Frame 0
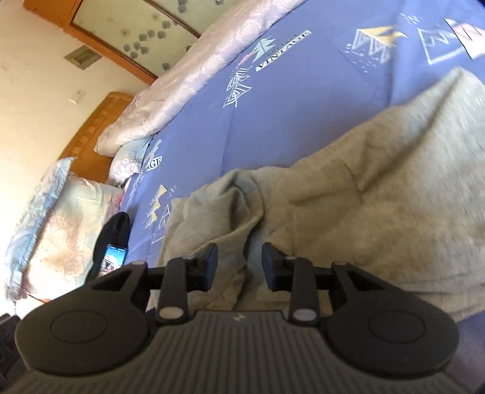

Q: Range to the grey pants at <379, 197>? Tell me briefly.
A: Looks like 13.5 centimetres.
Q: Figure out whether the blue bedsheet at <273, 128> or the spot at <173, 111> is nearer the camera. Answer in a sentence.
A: The nearer one is the blue bedsheet at <273, 128>.
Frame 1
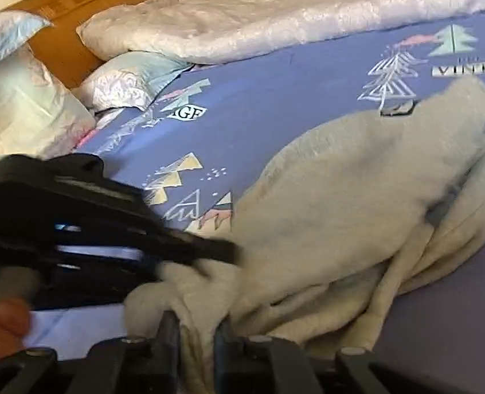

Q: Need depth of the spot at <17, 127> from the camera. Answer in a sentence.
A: I'd estimate 87.3 centimetres.
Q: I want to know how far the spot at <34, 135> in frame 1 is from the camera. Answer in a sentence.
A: The spot at <34, 135> in frame 1 sits about 89.8 centimetres away.
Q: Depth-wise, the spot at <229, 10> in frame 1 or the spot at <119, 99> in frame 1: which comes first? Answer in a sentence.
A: That would be the spot at <119, 99> in frame 1.
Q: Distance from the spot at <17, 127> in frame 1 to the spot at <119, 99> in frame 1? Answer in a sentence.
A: It comes to 29.6 centimetres.
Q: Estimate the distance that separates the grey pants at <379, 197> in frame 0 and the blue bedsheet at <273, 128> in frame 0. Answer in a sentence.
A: My estimate is 21.7 centimetres.
